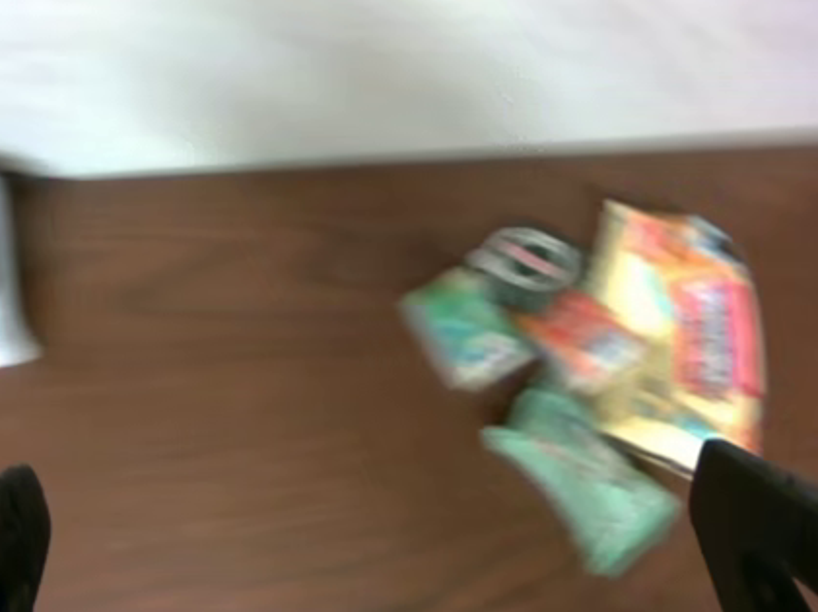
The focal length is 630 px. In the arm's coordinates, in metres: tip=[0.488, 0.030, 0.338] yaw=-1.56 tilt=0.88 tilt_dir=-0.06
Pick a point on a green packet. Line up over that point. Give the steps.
Green packet: at (616, 511)
Spot straight below the gripper: (304, 564)
Offset right in the image ≈ 0.196 m
Offset up in the image ≈ 0.033 m
Image right, in the arm's axes = (cos(yaw), sin(yaw)) = (cos(-1.56), sin(-1.56)) = (0.011, -1.000)
Image up, in the arm's axes = (-sin(yaw), cos(yaw)) = (1.000, 0.011)
Move = offset right × image right + offset up × image up = 0.196 × (0.011, -1.000) + 0.033 × (1.000, 0.011) = (0.035, -0.196) m
Goal = tip + move = (0.488, 0.030) + (0.035, -0.196) = (0.523, -0.166) m
Distance to move = √(0.035² + (-0.196)²) = 0.199 m
Lined up to begin with (within 0.02 m)? 0.199 ≥ 0.02, so no
